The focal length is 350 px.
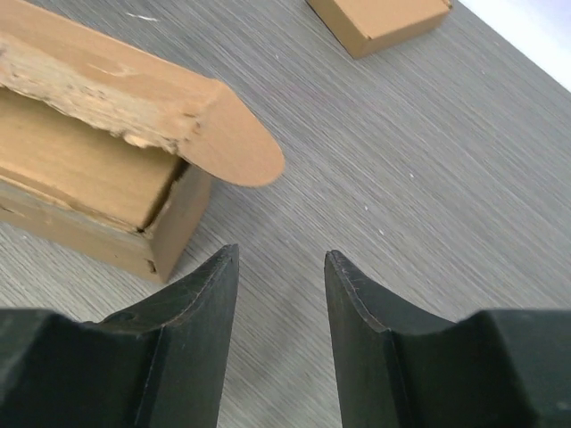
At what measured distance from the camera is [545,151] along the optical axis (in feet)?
1.167

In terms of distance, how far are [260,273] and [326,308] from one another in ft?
0.159

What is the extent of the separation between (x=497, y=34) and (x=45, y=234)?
501 mm

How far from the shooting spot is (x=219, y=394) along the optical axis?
11.0cm

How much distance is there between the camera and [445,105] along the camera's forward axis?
13.36 inches

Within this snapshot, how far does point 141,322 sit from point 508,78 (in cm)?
45.7

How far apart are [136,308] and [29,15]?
0.403ft

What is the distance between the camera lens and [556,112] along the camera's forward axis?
38.7cm

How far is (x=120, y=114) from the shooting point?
0.386 ft

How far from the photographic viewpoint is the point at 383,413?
0.069 m

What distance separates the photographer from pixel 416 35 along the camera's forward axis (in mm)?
364

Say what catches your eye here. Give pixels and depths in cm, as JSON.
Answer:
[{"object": "box", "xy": [98, 169], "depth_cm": 12.3}]

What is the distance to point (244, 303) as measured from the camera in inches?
8.52

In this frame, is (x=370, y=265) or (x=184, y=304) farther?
(x=370, y=265)

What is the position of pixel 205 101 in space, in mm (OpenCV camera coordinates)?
(-31, -43, 133)

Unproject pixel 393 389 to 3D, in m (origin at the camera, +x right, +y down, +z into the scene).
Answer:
(0.019, 0.031, 0.060)

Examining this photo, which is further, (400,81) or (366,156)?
(400,81)
